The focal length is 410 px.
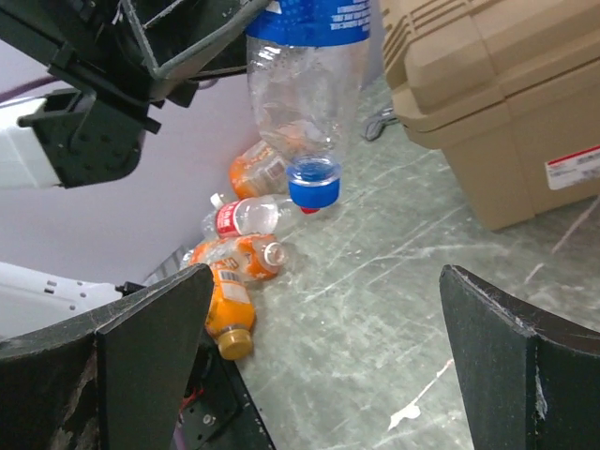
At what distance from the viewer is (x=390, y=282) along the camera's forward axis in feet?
1.518

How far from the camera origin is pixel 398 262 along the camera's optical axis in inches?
18.64

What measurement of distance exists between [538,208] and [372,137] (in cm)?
32.5

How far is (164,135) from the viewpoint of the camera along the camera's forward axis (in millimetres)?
694

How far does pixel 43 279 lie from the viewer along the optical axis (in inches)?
16.74

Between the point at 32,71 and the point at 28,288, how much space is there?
13.76 inches

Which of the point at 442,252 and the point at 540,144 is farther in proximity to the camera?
the point at 442,252

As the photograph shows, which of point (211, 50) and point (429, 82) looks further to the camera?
point (429, 82)

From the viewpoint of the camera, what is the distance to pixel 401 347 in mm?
405

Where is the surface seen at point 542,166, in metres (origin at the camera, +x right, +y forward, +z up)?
(0.217, 0.343, 0.053)

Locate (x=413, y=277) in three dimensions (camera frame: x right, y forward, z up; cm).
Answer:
(12.9, 44.9, -5.9)

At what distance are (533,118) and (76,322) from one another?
32.8 cm

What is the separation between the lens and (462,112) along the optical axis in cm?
29.6

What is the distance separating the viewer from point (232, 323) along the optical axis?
1.705ft

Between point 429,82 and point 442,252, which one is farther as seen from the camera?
point 442,252

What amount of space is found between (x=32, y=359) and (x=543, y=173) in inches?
15.49

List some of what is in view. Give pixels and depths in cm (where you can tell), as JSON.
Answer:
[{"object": "clear bottle", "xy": [303, 93]}, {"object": "table", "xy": [463, 263]}, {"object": "tan toolbox", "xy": [556, 84], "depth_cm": 27.1}, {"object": "white sticker", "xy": [578, 165], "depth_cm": 34.0}]

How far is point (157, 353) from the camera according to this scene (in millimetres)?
110
